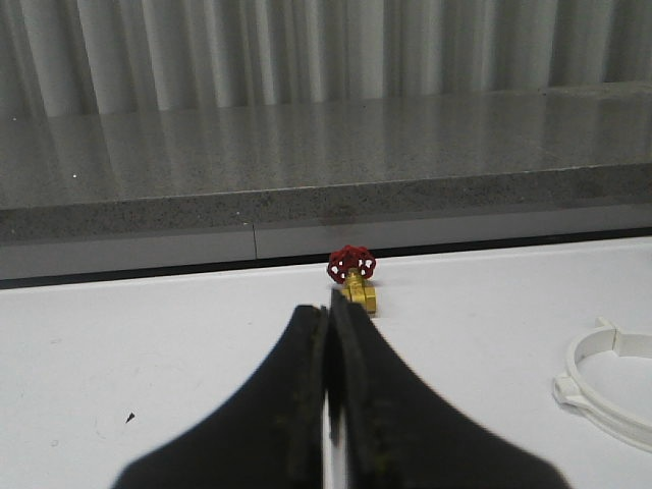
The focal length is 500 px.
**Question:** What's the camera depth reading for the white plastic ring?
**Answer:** 35.9cm

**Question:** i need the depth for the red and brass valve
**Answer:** 52.4cm

